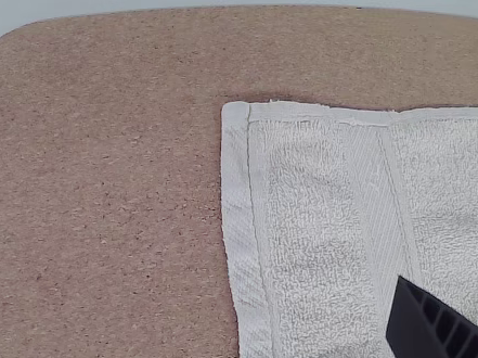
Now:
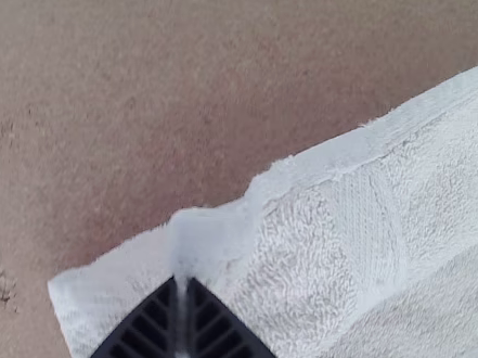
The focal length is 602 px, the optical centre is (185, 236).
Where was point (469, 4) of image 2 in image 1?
out of view
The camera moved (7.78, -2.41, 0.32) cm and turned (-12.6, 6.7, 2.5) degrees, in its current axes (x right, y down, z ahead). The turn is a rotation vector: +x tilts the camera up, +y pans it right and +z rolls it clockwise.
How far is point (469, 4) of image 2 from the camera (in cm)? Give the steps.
In image 1: out of view, so can't triangulate
Depth by eye: about 31.1 cm
